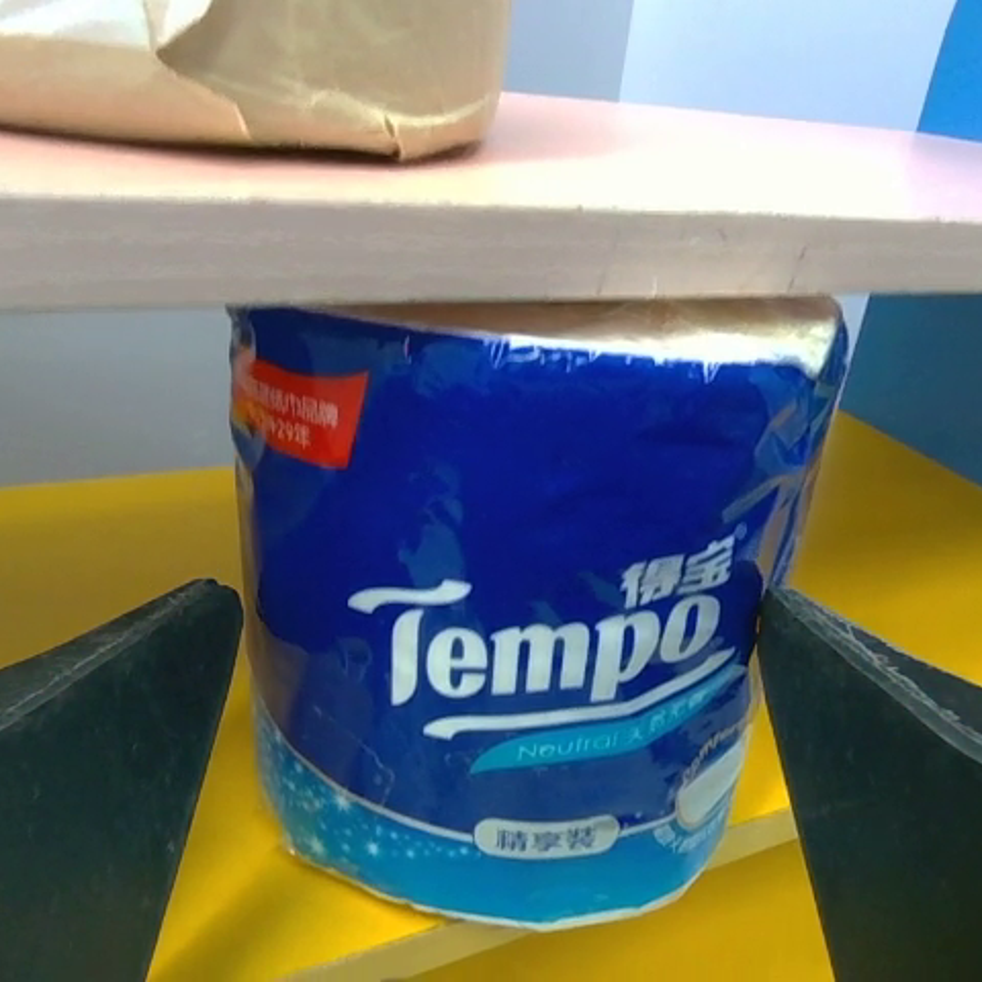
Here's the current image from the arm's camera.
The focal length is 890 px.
Which direction, right or left, must x grow across the image so that the blue-and-white Tempo paper towel roll @ x=530, y=465 gets a larger x than the brown-paper-wrapped roll @ x=367, y=76? Answer: Right.
In a left-right mirrored copy of the photo, which side of the brown-paper-wrapped roll @ x=367, y=76 is the blue-and-white Tempo paper towel roll @ x=530, y=465 on, left or right? Answer: Left.
